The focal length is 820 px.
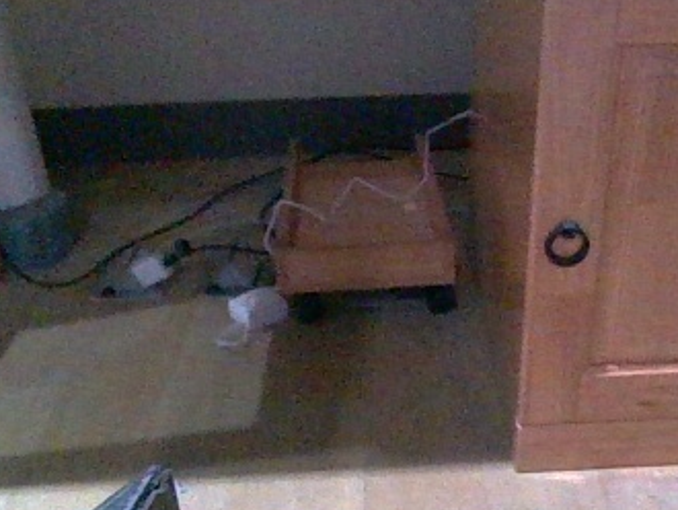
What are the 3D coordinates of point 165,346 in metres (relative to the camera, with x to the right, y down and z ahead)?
(-0.243, 0.131, 1.189)

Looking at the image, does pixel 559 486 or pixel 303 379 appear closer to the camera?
pixel 559 486

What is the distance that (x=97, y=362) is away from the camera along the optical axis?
116.4 cm

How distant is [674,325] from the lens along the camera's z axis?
0.790 m

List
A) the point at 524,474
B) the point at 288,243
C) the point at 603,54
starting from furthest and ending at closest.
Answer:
the point at 288,243, the point at 524,474, the point at 603,54

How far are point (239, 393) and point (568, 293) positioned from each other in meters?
0.474

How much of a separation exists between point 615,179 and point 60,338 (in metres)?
0.840

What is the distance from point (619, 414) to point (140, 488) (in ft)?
2.678

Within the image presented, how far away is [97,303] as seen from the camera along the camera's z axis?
4.318 feet

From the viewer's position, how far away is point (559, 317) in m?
0.796

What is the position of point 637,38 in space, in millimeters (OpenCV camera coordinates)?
(252, -183, 679)

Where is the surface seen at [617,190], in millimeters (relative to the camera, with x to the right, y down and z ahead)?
(258, -61, 741)

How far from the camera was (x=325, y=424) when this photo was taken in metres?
0.996

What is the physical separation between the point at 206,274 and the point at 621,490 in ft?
2.532

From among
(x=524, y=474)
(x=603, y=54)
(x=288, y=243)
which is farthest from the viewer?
(x=288, y=243)

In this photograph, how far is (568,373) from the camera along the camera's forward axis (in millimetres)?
818

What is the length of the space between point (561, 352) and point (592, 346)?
0.104 feet

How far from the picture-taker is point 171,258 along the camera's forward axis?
4.677ft

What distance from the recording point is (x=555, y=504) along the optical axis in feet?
2.748

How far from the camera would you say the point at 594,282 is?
2.556 feet

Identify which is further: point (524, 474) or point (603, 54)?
point (524, 474)

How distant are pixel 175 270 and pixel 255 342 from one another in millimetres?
281

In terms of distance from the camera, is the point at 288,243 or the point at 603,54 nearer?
the point at 603,54
